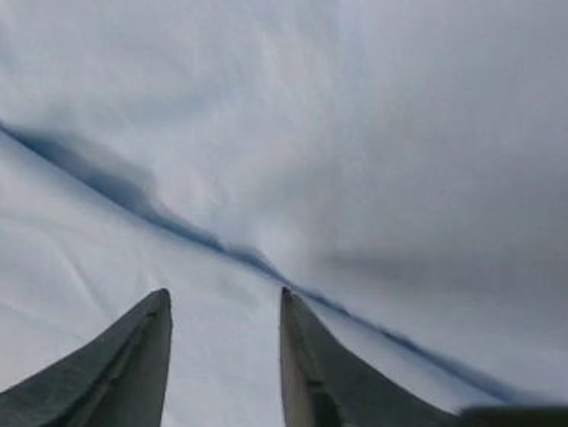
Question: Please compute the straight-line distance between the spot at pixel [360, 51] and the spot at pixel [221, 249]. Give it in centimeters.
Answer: 7.9 centimeters

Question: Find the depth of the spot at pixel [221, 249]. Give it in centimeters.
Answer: 20.4 centimeters

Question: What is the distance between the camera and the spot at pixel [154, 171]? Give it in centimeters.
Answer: 20.4 centimeters

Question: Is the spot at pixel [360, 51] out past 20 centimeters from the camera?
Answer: no

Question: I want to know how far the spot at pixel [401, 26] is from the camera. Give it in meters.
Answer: 0.162 meters

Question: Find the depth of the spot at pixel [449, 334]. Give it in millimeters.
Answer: 183 millimeters

